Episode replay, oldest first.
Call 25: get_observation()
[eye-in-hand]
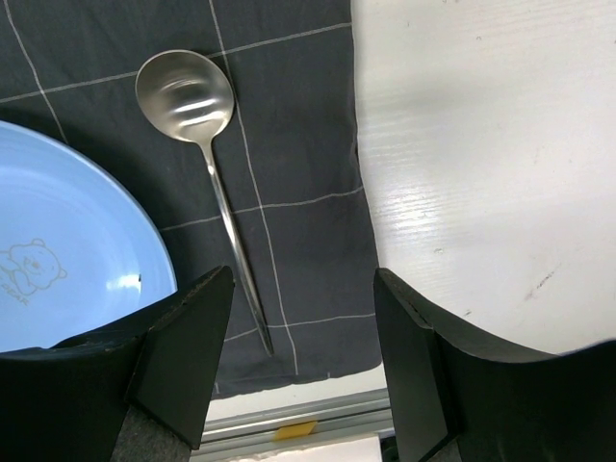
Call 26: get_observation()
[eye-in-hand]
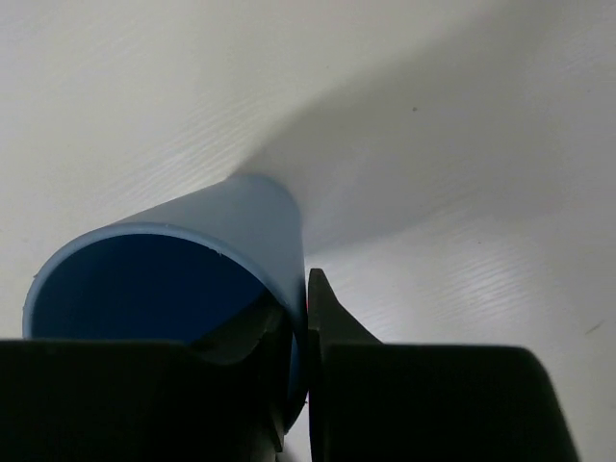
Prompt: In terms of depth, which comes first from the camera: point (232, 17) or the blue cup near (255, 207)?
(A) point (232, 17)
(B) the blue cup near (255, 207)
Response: (B)

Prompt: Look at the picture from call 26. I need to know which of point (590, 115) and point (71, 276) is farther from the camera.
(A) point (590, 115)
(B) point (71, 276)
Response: (A)

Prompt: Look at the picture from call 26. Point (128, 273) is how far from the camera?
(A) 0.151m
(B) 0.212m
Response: (A)

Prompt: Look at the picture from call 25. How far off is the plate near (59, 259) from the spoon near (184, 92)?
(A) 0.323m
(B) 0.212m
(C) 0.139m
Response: (C)

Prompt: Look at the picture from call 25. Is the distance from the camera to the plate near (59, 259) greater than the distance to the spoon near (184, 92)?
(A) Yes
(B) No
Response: (A)

